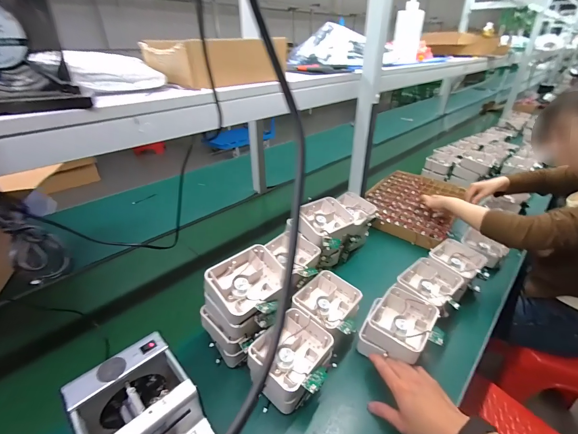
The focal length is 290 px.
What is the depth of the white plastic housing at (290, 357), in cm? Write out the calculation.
Edges: (262, 393), (328, 332)
Physical size ≈ 15.9 cm
Size in the image = √((328 - 262)² + (393 - 332)²) = 90 px
Depth = focal length · physical size / size in the image = 290 · 15.9 / 90 = 51.2 cm
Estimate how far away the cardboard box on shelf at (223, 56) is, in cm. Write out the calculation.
Edges: (144, 62), (287, 58)
Physical size ≈ 27.2 cm
Size in the image = √((287 - 144)² + (62 - 58)²) = 143 px
Depth = focal length · physical size / size in the image = 290 · 27.2 / 143 = 55.2 cm
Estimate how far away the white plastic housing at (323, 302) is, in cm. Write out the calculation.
Edges: (298, 290), (355, 331)
Physical size ≈ 14.3 cm
Size in the image = √((355 - 298)² + (331 - 290)²) = 70 px
Depth = focal length · physical size / size in the image = 290 · 14.3 / 70 = 59.2 cm
